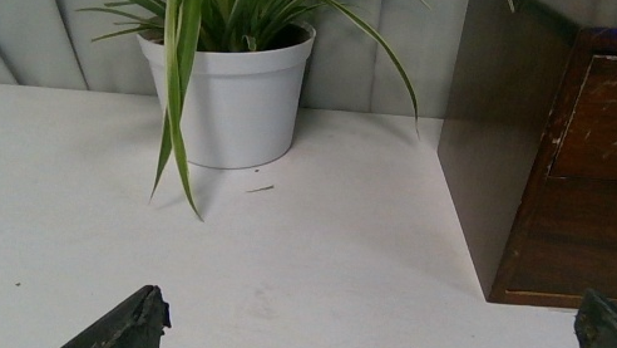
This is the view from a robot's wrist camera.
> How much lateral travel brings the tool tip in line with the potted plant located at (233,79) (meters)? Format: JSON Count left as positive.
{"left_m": 0.092}
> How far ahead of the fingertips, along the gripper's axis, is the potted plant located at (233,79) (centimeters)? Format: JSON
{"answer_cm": 40.4}
